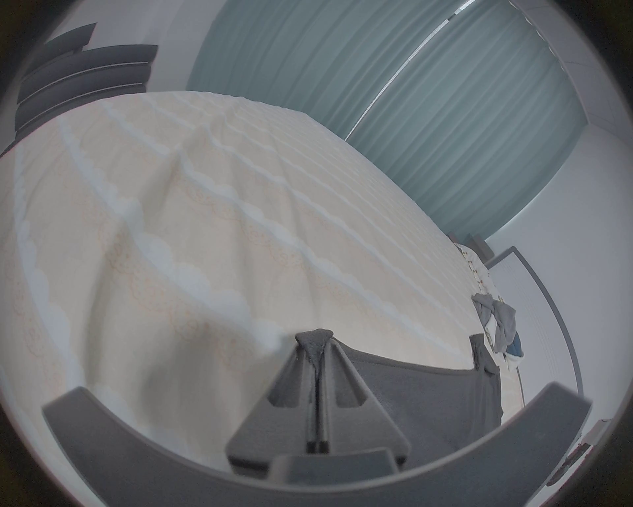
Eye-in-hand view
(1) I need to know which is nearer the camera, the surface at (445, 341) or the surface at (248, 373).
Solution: The surface at (248, 373)
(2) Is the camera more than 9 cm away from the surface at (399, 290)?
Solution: Yes
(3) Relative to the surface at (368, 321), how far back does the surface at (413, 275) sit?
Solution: 11.7 cm
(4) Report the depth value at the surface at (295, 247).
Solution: 14.5 cm
